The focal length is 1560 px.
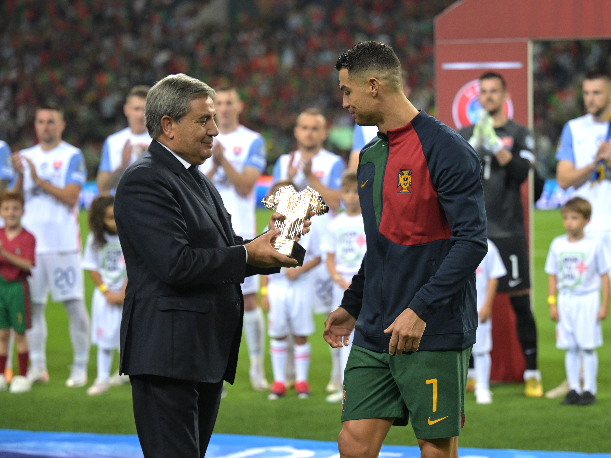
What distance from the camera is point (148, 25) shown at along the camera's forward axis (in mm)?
55666

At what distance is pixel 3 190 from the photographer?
1358cm

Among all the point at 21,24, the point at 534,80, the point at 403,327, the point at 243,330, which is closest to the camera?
the point at 403,327

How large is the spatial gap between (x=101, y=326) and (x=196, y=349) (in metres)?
6.86

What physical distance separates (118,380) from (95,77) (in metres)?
38.7

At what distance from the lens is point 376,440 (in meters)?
5.97

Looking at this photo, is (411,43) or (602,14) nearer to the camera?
(602,14)

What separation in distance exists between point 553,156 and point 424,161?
3640 centimetres

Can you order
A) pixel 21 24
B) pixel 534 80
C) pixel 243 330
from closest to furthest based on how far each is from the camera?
pixel 243 330 < pixel 534 80 < pixel 21 24

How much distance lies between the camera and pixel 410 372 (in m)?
5.80

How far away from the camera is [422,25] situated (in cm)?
5087

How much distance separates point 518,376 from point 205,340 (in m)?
7.45

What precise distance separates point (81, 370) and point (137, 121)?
83.8 inches

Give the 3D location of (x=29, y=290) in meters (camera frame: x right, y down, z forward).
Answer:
(-2.29, 0.51, 12.97)

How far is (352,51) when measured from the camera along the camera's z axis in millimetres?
5945

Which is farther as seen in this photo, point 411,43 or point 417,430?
point 411,43

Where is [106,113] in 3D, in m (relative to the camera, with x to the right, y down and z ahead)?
(-6.09, -3.54, 47.85)

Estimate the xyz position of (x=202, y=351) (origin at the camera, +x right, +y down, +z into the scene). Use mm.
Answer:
(-385, 458, 5829)

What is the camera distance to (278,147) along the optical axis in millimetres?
45845

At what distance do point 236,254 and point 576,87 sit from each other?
123ft

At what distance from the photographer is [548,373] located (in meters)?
13.6

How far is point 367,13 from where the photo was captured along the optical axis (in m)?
53.3

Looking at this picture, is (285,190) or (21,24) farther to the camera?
(21,24)
